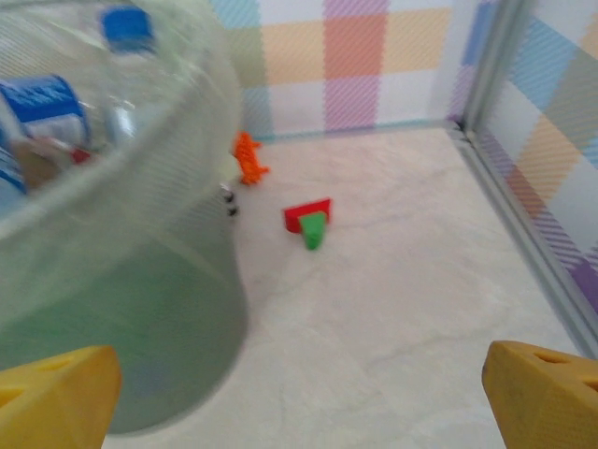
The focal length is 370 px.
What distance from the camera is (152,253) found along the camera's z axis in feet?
0.59

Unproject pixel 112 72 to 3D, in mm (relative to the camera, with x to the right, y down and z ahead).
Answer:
(-126, -106, 253)

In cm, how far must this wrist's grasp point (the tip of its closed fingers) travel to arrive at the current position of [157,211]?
10.6

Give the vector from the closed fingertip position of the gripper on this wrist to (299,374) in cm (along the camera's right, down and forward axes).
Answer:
(0.3, 11.0, 26.5)

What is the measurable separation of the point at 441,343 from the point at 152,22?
37.5 centimetres

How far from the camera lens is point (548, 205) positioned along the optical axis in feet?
1.60

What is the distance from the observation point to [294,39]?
1.686 ft

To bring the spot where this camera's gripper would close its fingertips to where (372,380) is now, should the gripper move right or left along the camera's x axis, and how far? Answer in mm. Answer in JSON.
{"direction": "right", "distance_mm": 73}

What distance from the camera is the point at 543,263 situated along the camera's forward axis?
17.59 inches

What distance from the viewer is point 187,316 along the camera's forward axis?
0.24 meters

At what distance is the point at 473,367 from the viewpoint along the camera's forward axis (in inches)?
13.88

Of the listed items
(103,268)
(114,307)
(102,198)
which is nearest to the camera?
(102,198)

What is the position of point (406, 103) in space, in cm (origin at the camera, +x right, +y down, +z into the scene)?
(18.7, -20.3, 60.8)

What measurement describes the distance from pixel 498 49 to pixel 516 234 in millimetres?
268

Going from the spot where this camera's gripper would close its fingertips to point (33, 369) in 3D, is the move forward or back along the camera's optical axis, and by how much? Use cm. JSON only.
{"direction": "back", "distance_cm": 1.7}

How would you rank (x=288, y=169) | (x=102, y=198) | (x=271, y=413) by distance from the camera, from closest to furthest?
(x=102, y=198)
(x=271, y=413)
(x=288, y=169)

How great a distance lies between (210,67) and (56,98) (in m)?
0.14

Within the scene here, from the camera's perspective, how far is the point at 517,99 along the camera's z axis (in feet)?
1.73

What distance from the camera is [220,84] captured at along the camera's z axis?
0.19 metres

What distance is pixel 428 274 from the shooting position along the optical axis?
0.42m

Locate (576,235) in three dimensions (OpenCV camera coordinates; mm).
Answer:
(347, 12, 447)

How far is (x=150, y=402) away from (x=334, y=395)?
16.2cm

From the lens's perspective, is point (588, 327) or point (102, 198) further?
point (588, 327)

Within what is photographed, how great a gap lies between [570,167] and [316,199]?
31.7cm

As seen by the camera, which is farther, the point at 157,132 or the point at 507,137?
the point at 507,137

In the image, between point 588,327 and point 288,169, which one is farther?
point 288,169

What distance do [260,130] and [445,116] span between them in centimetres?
32.1
